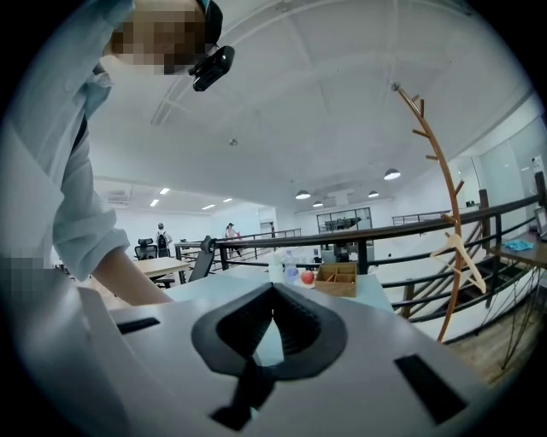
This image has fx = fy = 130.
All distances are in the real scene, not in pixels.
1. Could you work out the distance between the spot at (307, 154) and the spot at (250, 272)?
4.157 m
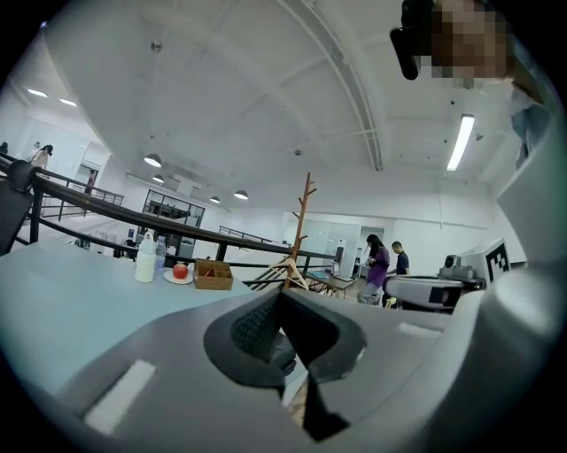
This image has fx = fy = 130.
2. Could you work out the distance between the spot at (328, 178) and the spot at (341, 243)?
2.099 m
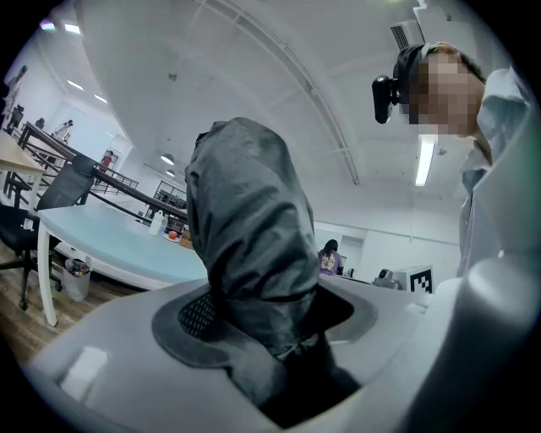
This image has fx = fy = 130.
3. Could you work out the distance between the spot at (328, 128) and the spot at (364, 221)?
2.481 m
